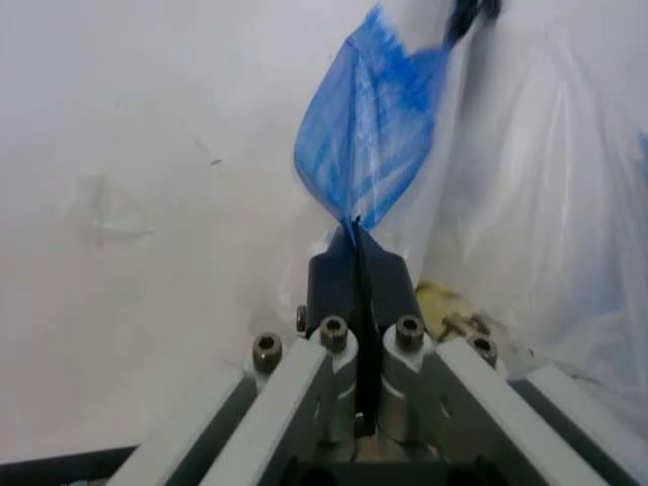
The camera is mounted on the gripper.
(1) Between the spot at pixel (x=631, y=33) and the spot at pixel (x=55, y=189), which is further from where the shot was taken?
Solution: the spot at pixel (x=631, y=33)
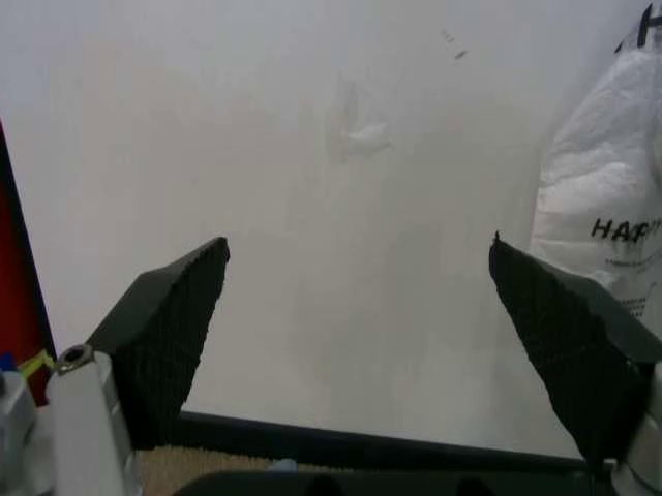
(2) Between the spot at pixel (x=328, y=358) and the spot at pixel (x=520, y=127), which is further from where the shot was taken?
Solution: the spot at pixel (x=328, y=358)
